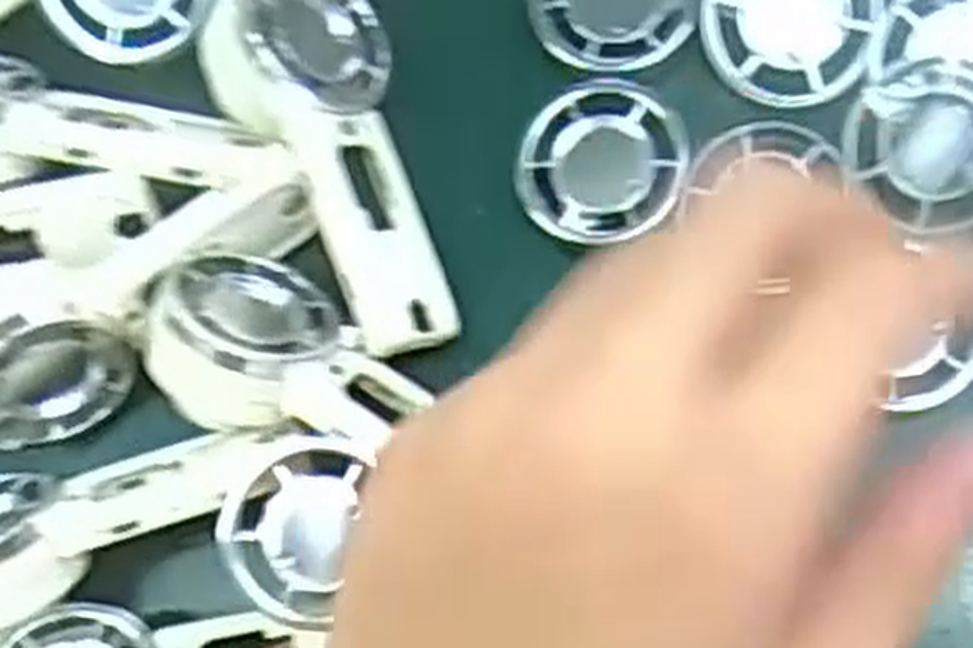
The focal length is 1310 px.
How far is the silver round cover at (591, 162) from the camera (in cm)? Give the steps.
Edge pixels: (514, 163), (688, 163)
True size ≈ 4.0 cm
Size in the image = 688 - 514 = 174 px
Depth = focal length · true size / size in the image = 1310 · 4.0 / 174 = 30.1 cm
